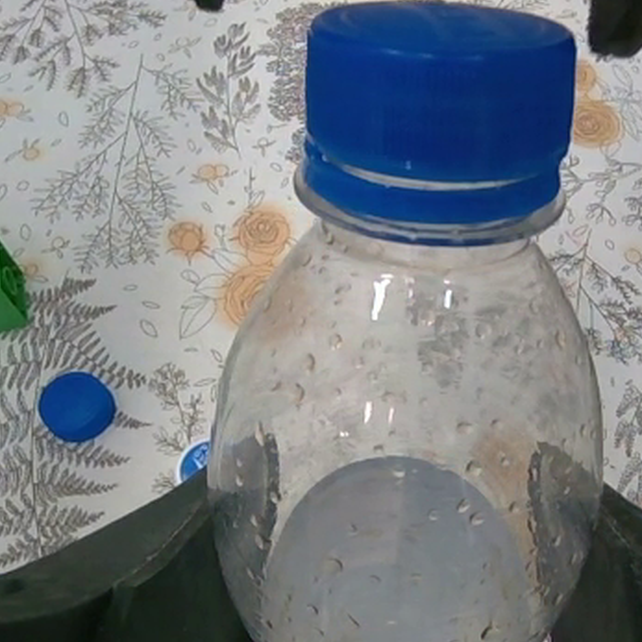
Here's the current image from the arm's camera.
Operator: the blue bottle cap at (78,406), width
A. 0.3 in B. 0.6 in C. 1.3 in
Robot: C. 1.3 in
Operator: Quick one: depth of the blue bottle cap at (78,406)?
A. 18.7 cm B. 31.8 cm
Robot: B. 31.8 cm
